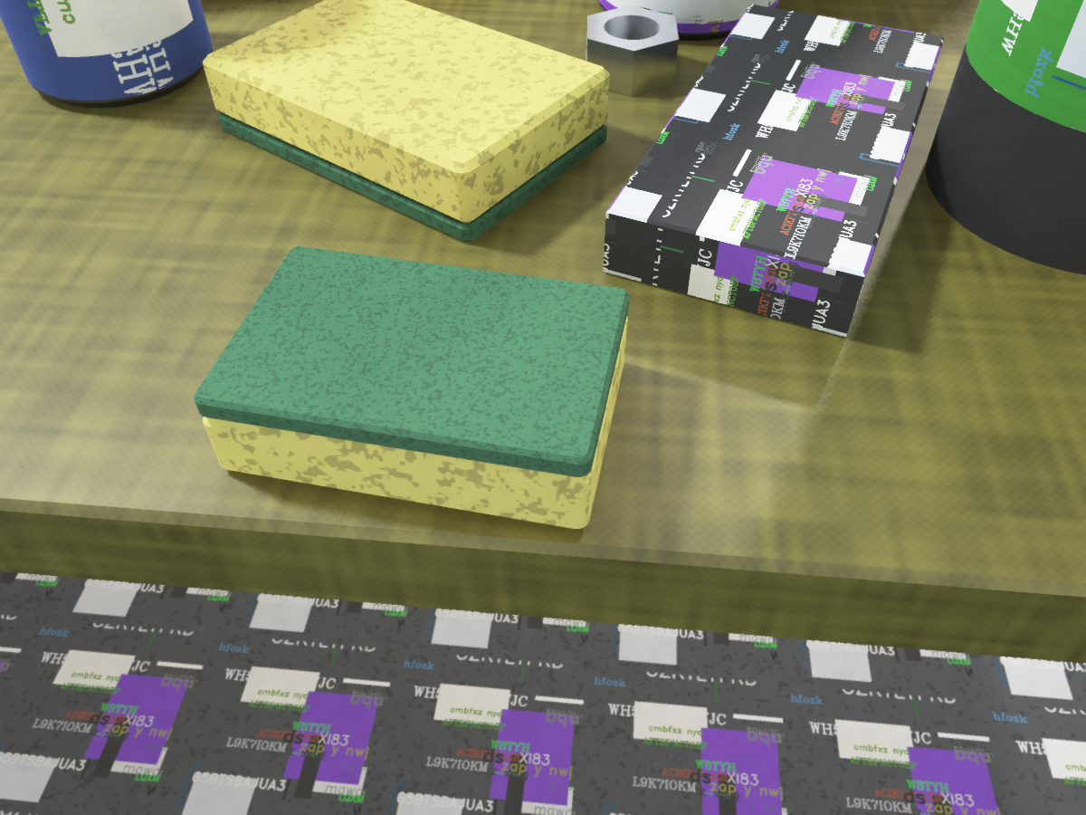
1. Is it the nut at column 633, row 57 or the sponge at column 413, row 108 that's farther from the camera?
It would be the nut.
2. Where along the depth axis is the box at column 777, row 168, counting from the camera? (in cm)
Looks like 25.7 cm.
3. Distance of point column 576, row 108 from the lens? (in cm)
It's 28.2 cm away.
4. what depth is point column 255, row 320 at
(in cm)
It's roughly 20.9 cm from the lens.
